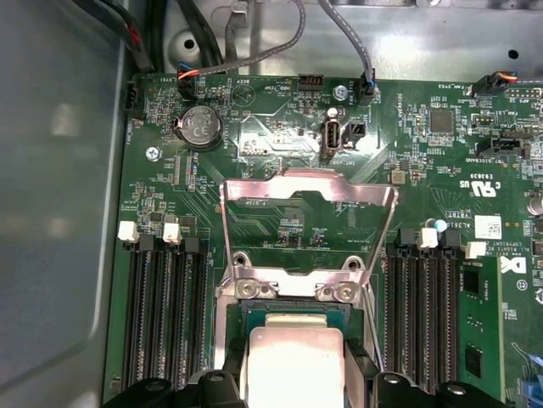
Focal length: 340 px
> Answer this for the image: the spot at pixel 162,360 closer to the camera than the spot at pixel 214,50? (Y/N)
Y
> is the cpu cover at 245,189 nearer to camera compared to the spot at pixel 393,52
(Y/N)
Y
> How far from the camera would you say the spot at pixel 447,112 is, in cm?
17.1 centimeters
> Estimate how far from the lens the spot at pixel 433,113 is. Measure in cm.
17.2 centimeters
> depth check: the spot at pixel 147,34 beyond the spot at pixel 202,376? (Y/N)
Y
> How far apart, point to point, are the spot at pixel 147,34 and the cpu cover at 245,189, in cm?
13.5 centimeters
